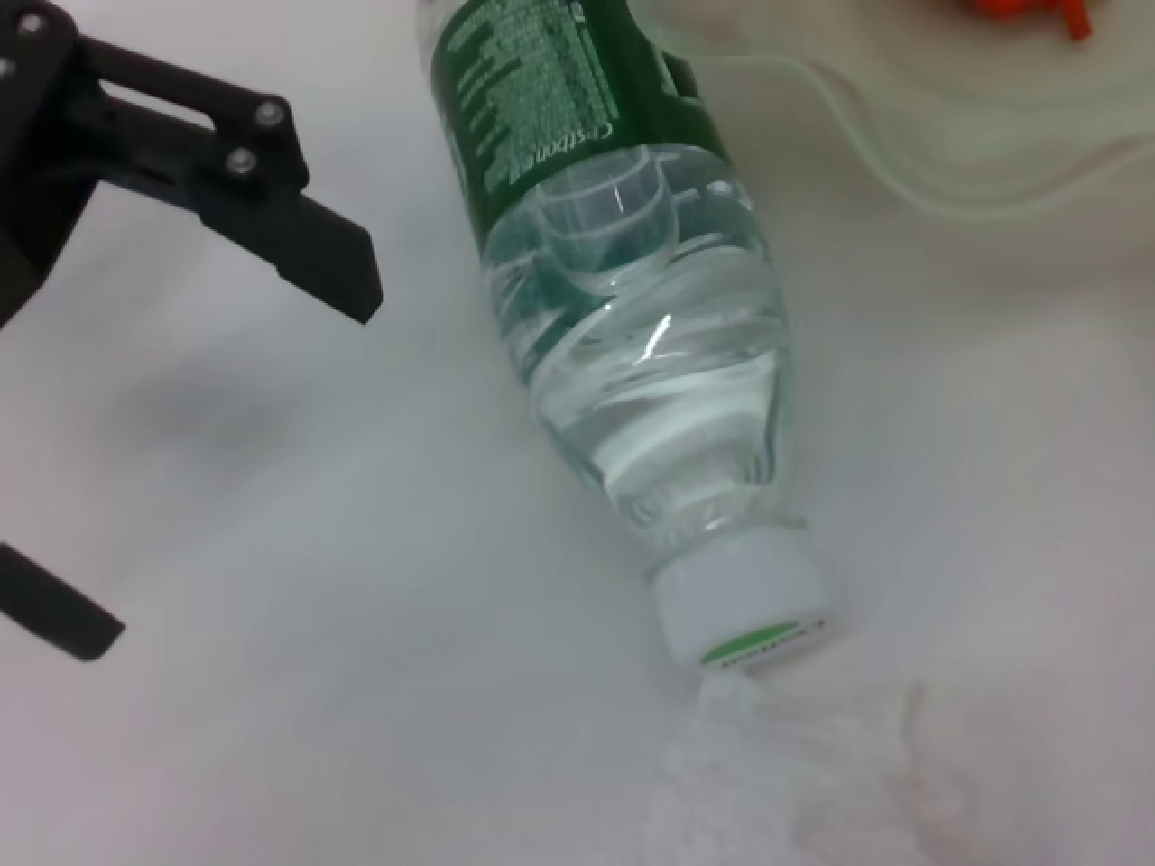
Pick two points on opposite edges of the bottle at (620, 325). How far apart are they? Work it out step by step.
Real size ≈ 5.5 cm
Opposite edges: (508, 356), (776, 283)
Size in pixels = √((776 - 508)² + (356 - 283)²) = 278 px
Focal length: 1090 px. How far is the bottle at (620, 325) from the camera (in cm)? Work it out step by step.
Distance from the camera = focal length × real size / size in pixels = 1090 × 5.5 / 278 = 21.6 cm
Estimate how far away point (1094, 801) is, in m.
0.206
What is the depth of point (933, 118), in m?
0.264
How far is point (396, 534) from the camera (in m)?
0.253
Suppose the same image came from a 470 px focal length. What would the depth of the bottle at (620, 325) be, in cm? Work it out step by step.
Distance from the camera = focal length × real size / size in pixels = 470 × 5.5 / 278 = 9.3 cm
